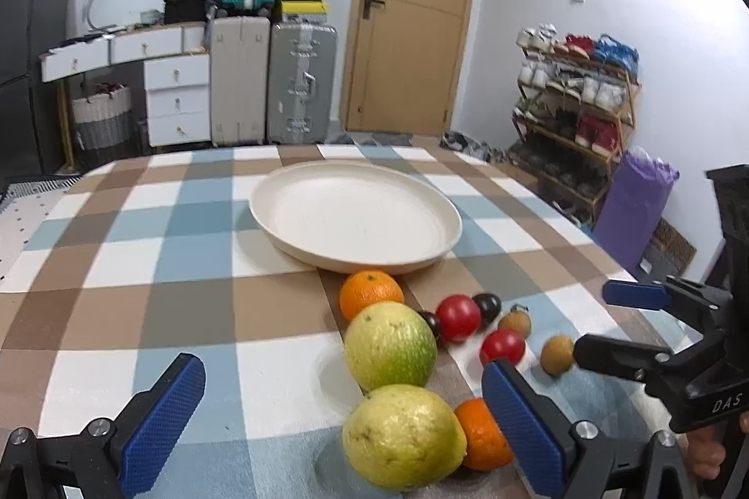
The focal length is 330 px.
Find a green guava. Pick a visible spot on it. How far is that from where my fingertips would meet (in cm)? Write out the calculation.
Where the fingertips would meet: at (341, 347), depth ≈ 13.1 cm
Green guava: at (390, 346), depth ≈ 15.1 cm
Ahead = object depth − fingertip depth = 15.1 − 13.1 = 2.0 cm
Right of the fingertips ≈ 2.3 cm
Down from the fingertips ≈ 0.6 cm
Total distance = √(ahead² + right² + down²) = √(2.0² + 2.3² + 0.6²) = 3.1 cm
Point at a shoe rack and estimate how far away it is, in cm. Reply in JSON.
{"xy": [579, 107], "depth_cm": 120.6}
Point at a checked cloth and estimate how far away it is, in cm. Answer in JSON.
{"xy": [190, 311], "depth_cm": 20.8}
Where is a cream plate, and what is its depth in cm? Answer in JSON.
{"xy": [355, 217], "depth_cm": 32.8}
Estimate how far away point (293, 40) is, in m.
1.391
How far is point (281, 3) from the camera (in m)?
1.347
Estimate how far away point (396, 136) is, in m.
2.310
